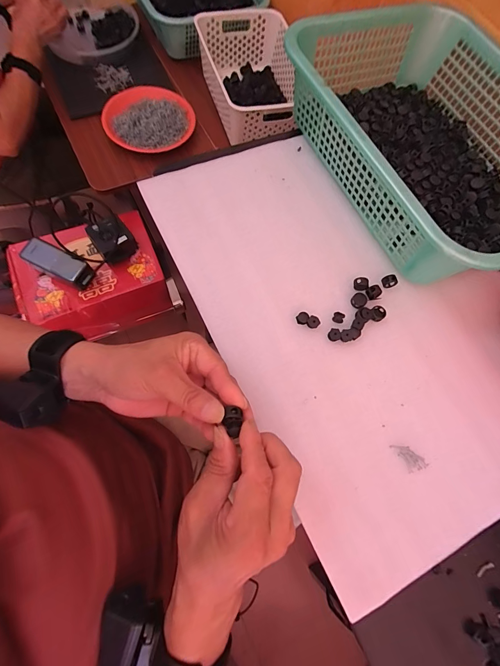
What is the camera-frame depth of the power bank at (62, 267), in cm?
66.7
